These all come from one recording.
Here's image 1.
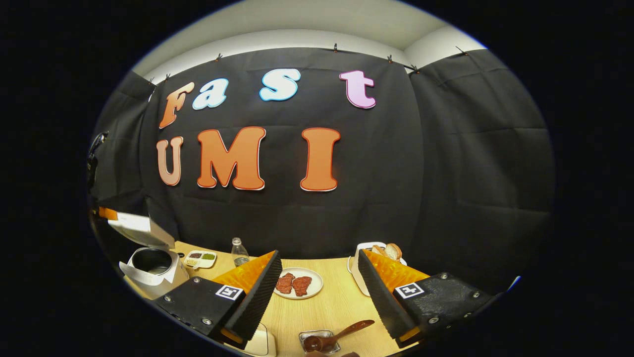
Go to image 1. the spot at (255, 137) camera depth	0.62m
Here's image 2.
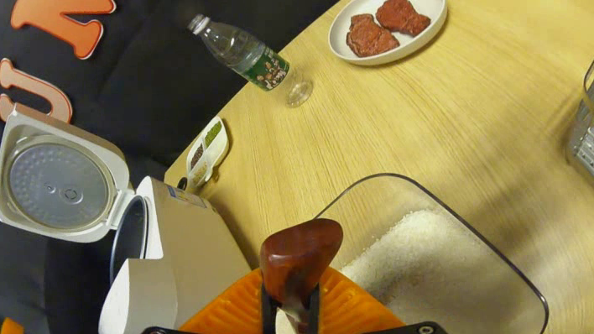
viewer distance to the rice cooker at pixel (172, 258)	0.22m
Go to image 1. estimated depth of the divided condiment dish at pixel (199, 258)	0.51m
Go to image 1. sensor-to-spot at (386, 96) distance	0.67m
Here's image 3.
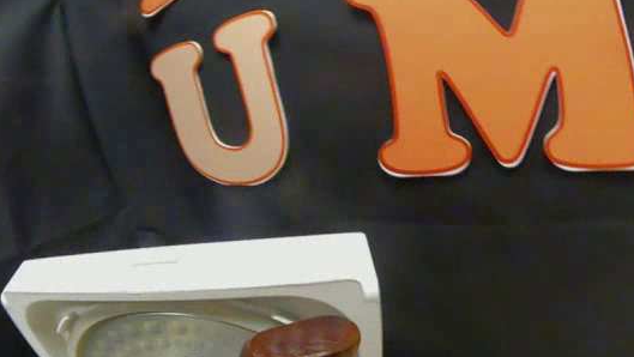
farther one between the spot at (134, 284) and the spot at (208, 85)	the spot at (208, 85)
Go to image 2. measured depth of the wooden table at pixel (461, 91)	0.23m
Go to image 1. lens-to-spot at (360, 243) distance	0.73m
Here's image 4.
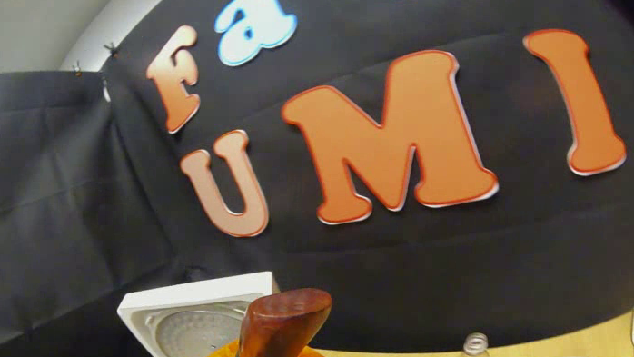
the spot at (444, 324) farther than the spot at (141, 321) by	0.25m
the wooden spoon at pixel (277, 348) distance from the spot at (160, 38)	0.95m
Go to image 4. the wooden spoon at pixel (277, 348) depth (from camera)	0.09m
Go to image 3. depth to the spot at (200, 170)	0.64m
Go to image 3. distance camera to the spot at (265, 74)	0.52m
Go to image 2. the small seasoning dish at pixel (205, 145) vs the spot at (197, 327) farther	the small seasoning dish at pixel (205, 145)
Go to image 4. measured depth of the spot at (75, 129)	0.75m
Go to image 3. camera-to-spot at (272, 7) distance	0.49m
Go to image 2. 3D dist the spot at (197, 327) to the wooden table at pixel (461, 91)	0.30m
